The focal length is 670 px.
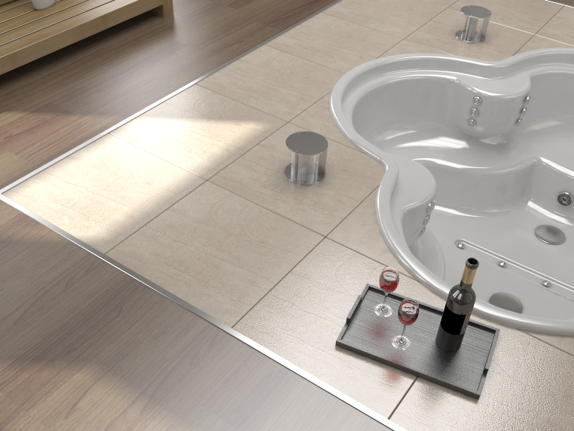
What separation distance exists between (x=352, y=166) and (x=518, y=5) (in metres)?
1.92

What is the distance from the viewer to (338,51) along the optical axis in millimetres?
3218

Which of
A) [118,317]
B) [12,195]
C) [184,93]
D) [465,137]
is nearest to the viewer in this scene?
[118,317]

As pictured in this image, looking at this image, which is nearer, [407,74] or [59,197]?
[59,197]

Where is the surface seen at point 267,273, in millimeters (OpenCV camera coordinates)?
(-58, 178, 2028)

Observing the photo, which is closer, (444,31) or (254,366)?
(254,366)

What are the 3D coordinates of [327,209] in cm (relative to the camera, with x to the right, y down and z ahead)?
(14, -2, 228)

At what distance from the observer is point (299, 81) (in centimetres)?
297

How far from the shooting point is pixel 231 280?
6.57 ft

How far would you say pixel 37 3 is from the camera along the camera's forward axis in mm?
3071

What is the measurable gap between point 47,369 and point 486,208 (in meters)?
2.31

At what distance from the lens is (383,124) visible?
3273 mm

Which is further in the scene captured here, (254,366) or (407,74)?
(407,74)

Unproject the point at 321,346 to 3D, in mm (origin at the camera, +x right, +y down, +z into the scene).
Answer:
(94, 358, 1817)

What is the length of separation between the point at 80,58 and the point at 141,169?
36.5 inches

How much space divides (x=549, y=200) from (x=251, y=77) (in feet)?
5.25

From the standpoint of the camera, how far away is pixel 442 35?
341cm

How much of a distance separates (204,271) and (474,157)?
1.76m

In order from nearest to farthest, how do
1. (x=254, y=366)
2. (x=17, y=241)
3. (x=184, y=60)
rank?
(x=254, y=366) < (x=17, y=241) < (x=184, y=60)

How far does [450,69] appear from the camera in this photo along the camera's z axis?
10.5 feet

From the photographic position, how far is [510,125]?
10.5ft

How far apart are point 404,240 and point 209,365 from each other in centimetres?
84

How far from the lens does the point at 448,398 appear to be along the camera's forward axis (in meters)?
1.70
